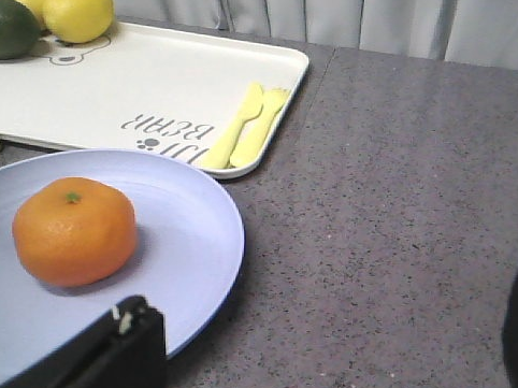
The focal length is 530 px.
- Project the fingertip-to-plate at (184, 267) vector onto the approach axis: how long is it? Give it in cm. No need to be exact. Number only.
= 23
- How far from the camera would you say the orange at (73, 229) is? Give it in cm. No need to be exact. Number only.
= 32
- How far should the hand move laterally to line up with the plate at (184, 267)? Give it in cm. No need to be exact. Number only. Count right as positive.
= -10
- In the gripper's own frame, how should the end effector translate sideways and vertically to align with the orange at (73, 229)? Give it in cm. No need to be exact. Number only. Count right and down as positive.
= (-15, 7)
